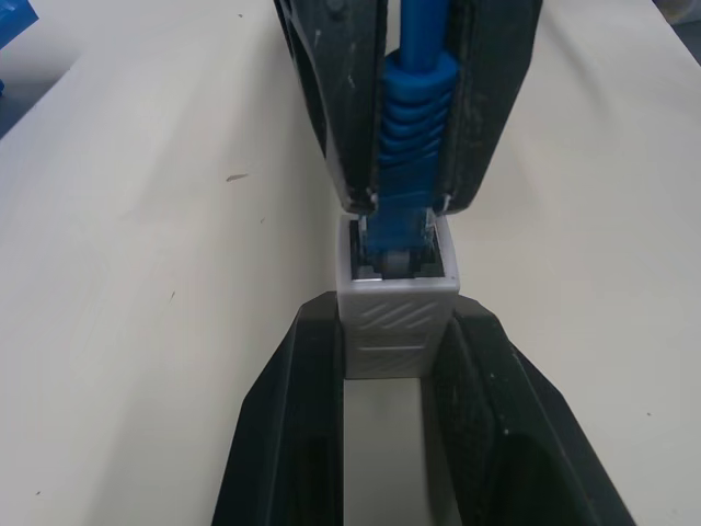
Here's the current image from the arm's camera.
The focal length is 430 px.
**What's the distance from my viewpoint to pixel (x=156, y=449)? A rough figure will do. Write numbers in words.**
Nine centimetres.

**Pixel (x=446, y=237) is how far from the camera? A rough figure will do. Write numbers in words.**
Eight centimetres.

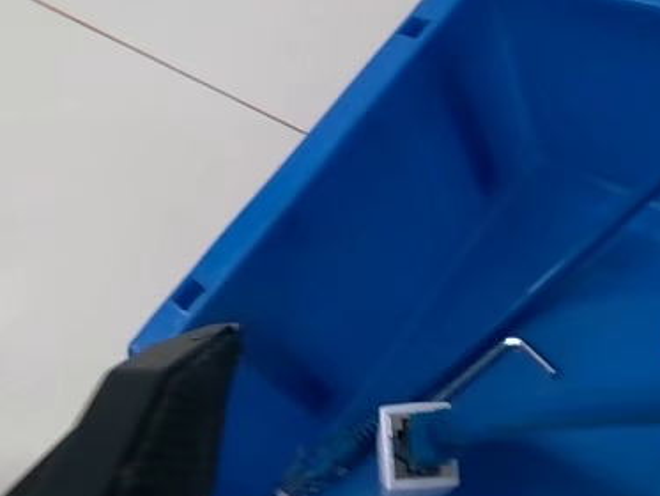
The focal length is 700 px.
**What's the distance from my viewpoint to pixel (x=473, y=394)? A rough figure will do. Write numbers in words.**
Twenty-two centimetres.

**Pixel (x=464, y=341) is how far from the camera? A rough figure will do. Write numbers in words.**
Twenty-three centimetres.

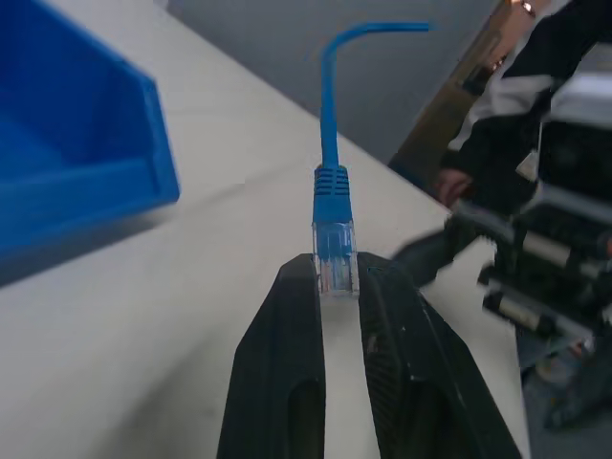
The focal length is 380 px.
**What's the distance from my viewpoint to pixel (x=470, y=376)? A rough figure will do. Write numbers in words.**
Six centimetres.

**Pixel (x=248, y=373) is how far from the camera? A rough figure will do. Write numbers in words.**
Six centimetres.

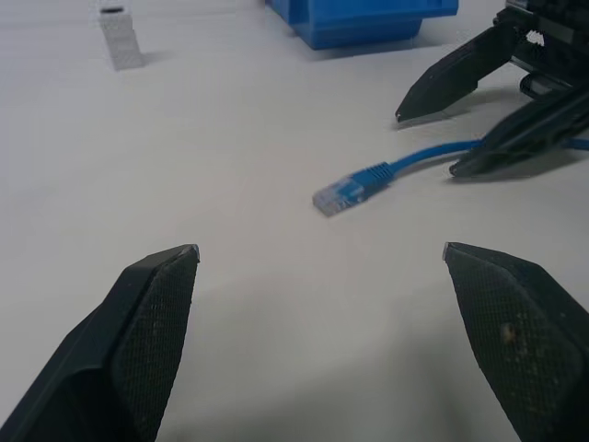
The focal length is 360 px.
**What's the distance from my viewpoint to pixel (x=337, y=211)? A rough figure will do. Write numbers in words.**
Sixteen centimetres.

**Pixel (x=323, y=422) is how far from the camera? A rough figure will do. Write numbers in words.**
Ten centimetres.

